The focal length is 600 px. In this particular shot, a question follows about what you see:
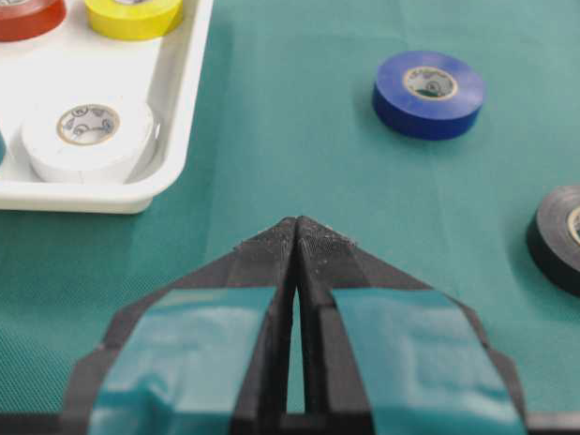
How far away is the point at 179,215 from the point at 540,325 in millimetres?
177

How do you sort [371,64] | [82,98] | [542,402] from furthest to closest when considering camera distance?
1. [371,64]
2. [82,98]
3. [542,402]

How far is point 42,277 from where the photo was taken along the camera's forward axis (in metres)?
0.267

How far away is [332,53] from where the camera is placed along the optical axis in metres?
0.405

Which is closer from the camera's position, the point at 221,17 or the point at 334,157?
the point at 334,157

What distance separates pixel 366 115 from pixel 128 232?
0.526ft

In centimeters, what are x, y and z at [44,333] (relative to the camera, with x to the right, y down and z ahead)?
(-10.3, 4.9, 24.8)

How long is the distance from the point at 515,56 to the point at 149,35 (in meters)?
0.253

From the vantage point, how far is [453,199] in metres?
0.318

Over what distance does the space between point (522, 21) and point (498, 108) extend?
12.2 centimetres

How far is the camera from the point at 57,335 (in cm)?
24.8

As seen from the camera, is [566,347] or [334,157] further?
[334,157]

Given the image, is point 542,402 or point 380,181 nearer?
point 542,402

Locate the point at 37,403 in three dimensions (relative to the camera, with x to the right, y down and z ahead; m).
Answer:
(-0.098, 0.072, 0.227)

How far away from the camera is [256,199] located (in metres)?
0.308

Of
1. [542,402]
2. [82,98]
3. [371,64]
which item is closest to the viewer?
[542,402]

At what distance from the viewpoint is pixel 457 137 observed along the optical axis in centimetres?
35.3

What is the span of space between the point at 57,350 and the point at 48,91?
0.179 meters

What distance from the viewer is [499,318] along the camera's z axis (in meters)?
0.269

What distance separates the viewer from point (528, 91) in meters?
0.390

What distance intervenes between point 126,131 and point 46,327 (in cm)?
10.2

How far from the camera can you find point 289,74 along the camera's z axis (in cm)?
38.5

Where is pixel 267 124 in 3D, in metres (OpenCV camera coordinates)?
(-0.013, -0.055, 0.350)
